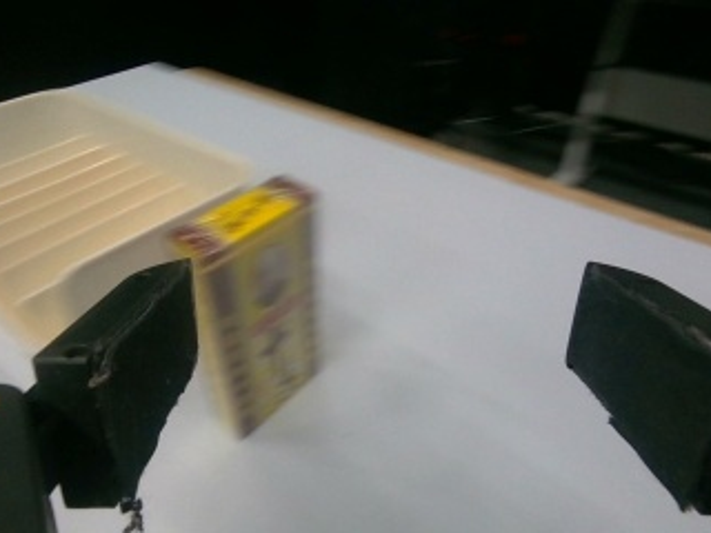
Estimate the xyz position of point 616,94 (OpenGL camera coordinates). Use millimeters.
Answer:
(816, 540, -1539)

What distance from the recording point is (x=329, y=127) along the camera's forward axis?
0.546 metres

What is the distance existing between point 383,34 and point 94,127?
4.564 feet

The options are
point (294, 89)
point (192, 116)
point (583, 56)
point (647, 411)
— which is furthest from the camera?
point (583, 56)

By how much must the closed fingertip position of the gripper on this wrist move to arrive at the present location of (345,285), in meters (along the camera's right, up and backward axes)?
(-0.011, -0.007, -0.226)

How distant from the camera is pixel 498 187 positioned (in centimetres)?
44.6

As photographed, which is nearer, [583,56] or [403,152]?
[403,152]

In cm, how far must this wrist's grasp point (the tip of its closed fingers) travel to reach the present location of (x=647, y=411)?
5.7

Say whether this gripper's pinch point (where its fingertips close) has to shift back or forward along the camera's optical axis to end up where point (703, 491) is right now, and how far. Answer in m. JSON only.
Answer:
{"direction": "back", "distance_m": 0.043}

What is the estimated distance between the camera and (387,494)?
0.743 ft

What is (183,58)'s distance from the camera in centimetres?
99.6

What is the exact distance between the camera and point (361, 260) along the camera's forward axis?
14.17 inches

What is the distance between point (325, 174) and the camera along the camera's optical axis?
0.463 metres

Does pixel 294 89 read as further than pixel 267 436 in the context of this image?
Yes

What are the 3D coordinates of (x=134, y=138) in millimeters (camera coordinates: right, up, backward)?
(-157, 91, -336)

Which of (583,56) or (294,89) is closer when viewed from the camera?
(294,89)

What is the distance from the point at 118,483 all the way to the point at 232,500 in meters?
0.176

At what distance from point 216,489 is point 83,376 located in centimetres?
19.1

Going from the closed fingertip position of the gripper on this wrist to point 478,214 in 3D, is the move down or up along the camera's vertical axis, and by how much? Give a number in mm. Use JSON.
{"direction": "up", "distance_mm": 50}

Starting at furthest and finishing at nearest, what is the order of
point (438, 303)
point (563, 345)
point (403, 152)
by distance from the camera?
point (403, 152) > point (438, 303) > point (563, 345)

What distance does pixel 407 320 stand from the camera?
1.029 feet

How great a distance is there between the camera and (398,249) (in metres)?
0.372

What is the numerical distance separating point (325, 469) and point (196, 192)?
7.57 inches

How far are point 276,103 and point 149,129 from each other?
1.009ft

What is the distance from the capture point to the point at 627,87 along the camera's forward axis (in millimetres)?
1511

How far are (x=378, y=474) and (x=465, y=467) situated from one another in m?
0.043

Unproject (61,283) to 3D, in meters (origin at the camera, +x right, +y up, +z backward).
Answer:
(-0.126, -0.007, -0.201)
